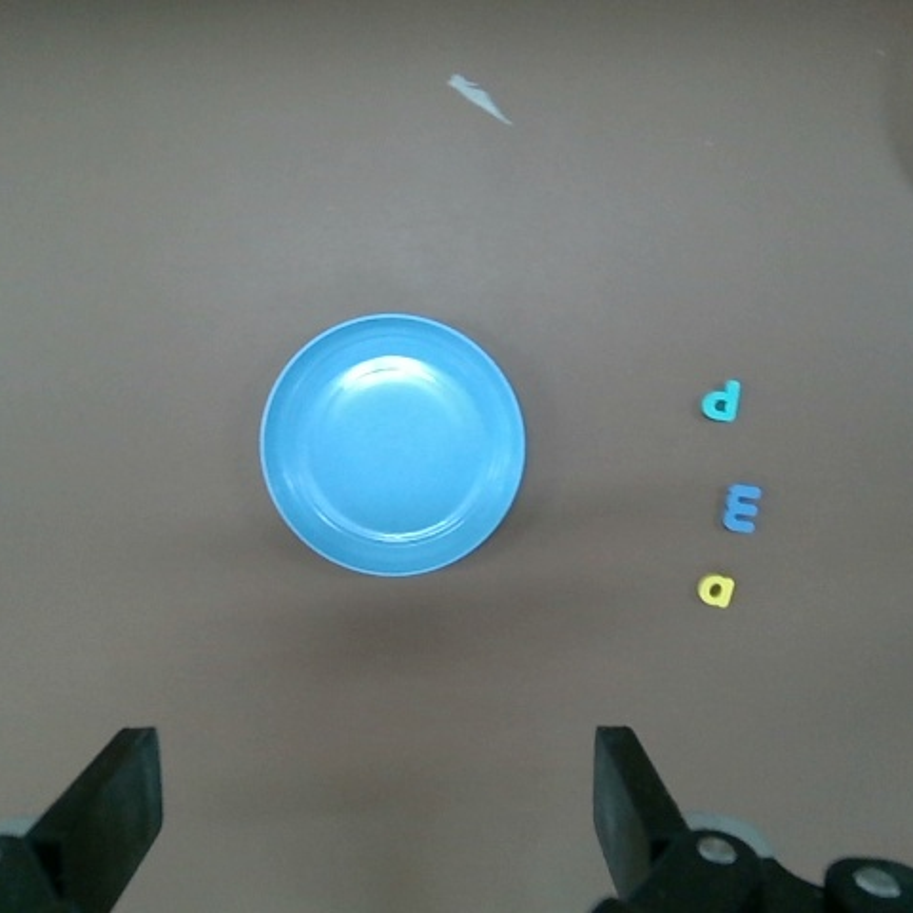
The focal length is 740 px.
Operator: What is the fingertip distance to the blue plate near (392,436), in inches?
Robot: approx 16 in
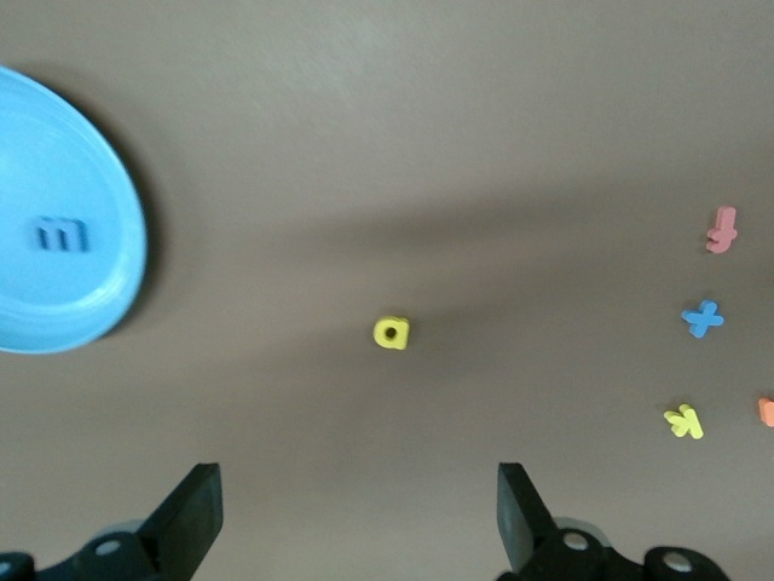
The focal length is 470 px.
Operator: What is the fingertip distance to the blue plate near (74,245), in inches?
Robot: approx 11 in
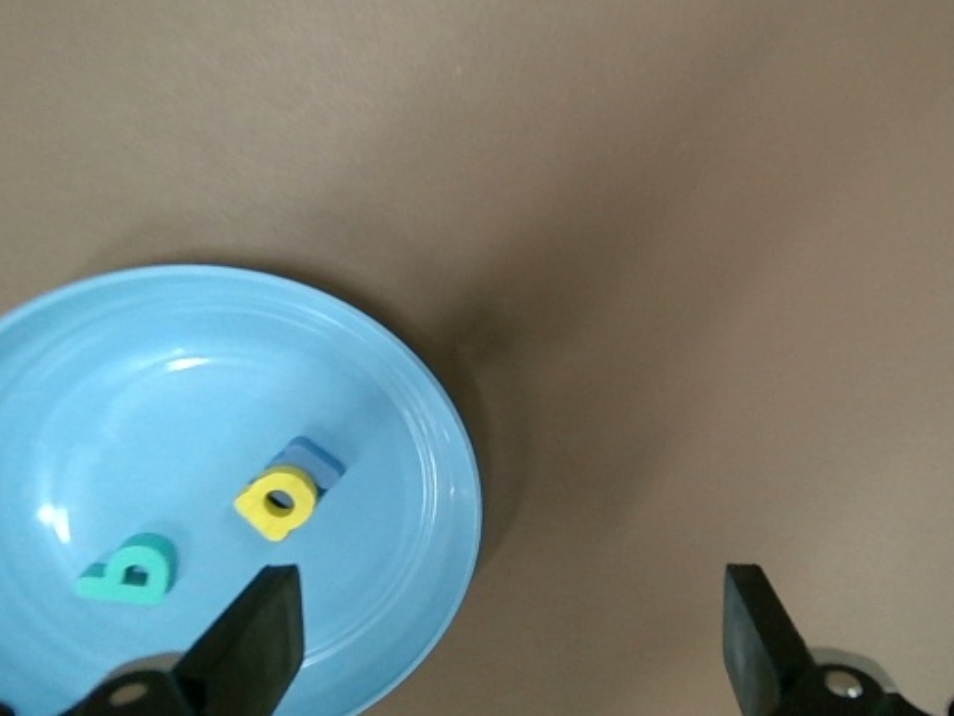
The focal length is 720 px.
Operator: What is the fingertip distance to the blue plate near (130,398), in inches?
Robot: approx 7 in
